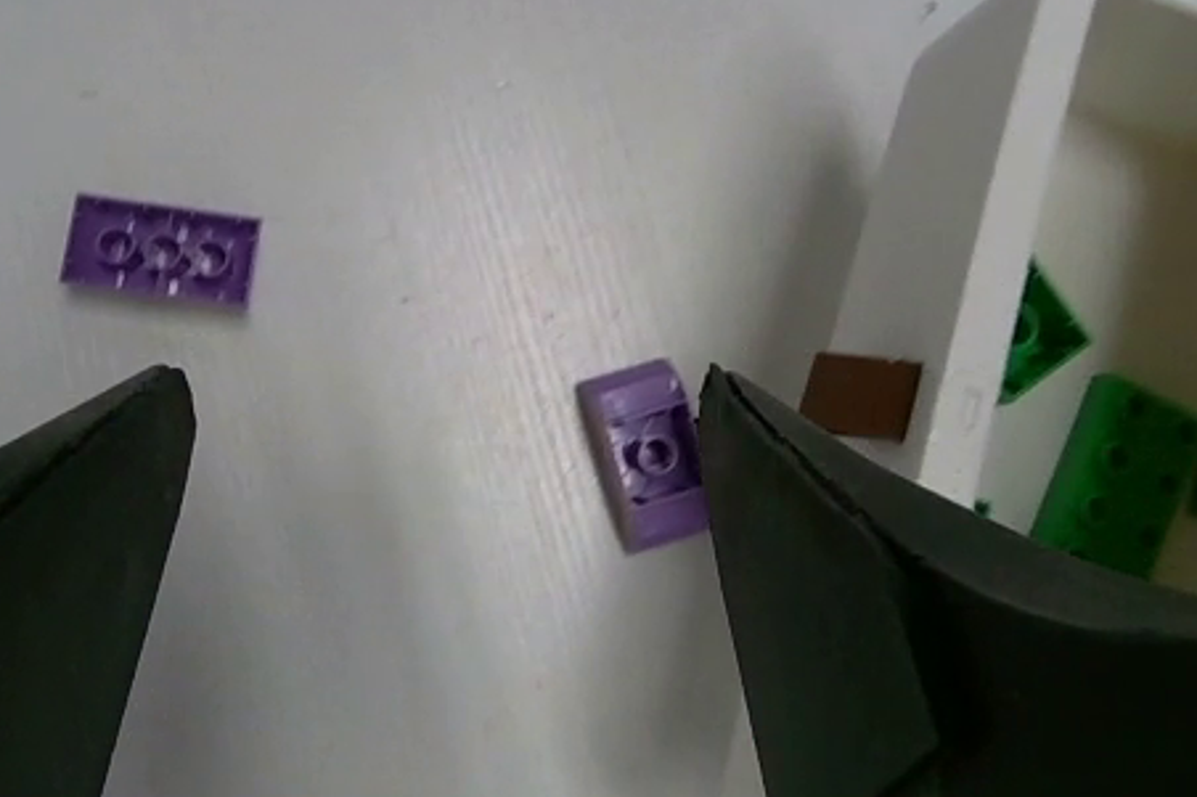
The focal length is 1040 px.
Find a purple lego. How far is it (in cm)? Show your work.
Position in the image: (636, 417)
Edge pixels: (624, 372), (674, 539)
Size in pixels = sqrt((674 - 624)^2 + (539 - 372)^2) = 174 px
Physical size: about 6.0 cm
Distance from the camera = focal length * physical size / size in pixels = 1040 * 6.0 / 174 = 35.9 cm
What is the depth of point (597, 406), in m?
0.361
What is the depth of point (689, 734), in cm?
36.0
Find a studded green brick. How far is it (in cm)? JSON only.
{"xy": [1132, 448], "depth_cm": 29.5}
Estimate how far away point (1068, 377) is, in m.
0.307
